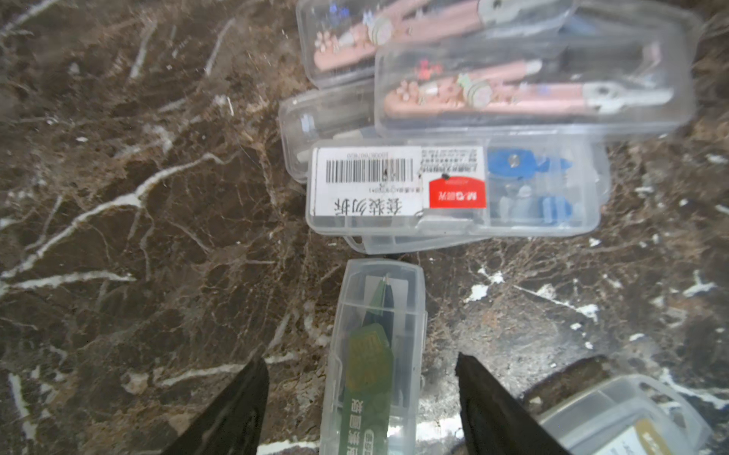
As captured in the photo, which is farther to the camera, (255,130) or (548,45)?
(255,130)

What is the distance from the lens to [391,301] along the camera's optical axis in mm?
138

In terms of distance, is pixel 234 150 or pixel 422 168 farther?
pixel 234 150

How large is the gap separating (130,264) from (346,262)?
0.436 feet

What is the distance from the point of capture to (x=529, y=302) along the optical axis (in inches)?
5.39

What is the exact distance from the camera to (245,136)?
161 millimetres

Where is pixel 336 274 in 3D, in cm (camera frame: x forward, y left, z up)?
(14.7, 1.4, -2.5)

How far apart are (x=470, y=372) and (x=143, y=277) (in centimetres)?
18.3

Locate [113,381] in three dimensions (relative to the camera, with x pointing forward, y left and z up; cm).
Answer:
(14.8, 14.4, -8.4)

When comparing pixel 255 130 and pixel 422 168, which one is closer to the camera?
pixel 422 168

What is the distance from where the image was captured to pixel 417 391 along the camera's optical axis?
0.135 metres

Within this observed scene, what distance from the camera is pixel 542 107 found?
11.7 centimetres

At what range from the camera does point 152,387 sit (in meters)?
0.146

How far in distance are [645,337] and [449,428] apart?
11.0cm

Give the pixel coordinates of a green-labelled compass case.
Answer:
[375, 338]

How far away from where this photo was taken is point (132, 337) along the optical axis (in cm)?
15.0

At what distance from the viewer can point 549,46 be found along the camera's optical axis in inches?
4.80

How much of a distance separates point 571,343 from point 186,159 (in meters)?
0.243
